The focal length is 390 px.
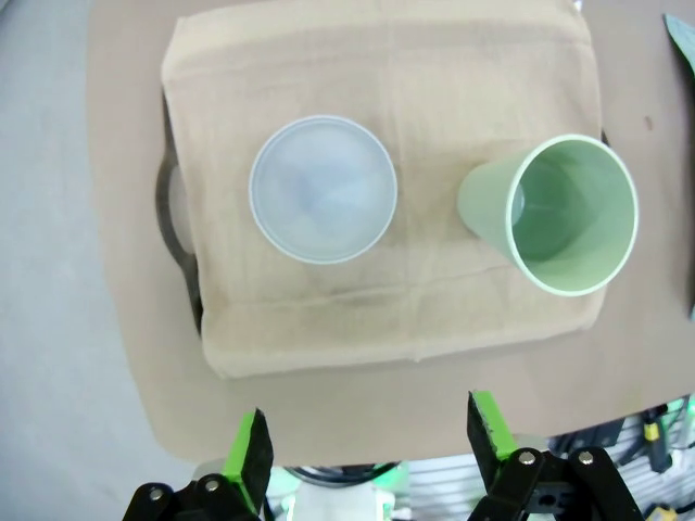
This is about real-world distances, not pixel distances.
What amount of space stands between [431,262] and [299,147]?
0.162m

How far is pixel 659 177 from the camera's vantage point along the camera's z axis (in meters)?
0.369

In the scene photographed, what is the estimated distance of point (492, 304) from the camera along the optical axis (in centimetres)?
37.7

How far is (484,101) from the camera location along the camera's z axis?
33.9 centimetres

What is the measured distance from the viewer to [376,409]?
1.340 ft

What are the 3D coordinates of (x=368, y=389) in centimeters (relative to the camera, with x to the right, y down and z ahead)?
(2.9, 12.7, 40.2)

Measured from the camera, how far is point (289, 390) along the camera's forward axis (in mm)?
397

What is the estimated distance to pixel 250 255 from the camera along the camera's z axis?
1.178 ft

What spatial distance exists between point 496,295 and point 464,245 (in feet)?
0.208

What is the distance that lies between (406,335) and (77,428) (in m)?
1.206

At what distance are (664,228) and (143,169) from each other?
0.608 m

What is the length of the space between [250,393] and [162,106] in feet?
0.993

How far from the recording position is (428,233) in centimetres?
36.3

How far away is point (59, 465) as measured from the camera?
1053mm

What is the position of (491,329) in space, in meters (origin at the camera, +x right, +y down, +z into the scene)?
(0.155, 0.062, 0.383)

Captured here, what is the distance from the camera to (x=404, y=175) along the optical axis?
0.351 m

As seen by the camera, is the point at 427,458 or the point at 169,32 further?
the point at 427,458

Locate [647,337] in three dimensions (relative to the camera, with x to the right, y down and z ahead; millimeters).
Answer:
(424, 94, 421)

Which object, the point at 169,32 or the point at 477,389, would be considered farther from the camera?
the point at 477,389

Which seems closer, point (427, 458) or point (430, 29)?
point (430, 29)

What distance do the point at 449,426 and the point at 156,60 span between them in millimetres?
501
